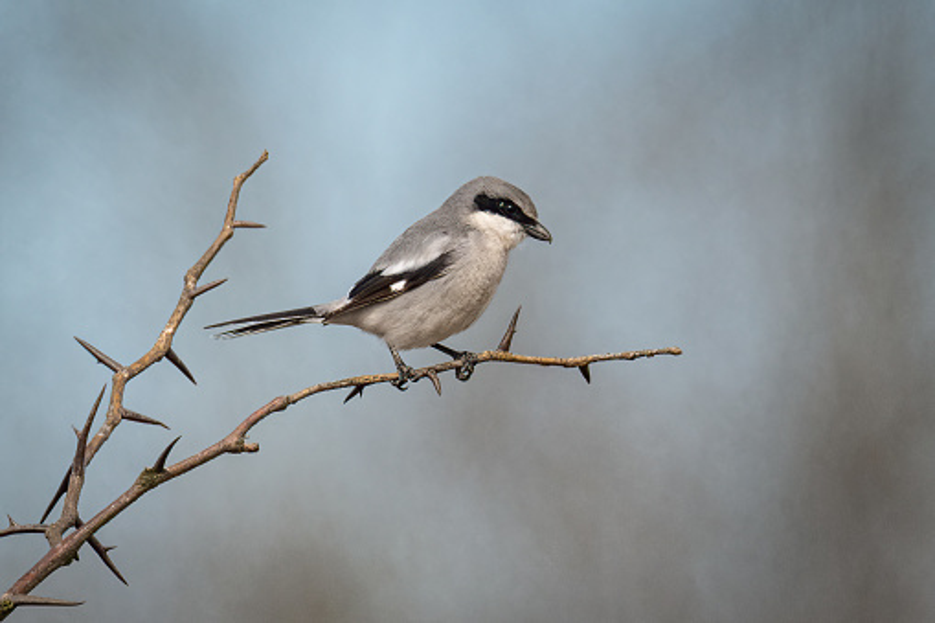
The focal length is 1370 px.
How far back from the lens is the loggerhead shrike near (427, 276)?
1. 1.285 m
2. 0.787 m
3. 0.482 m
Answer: 2
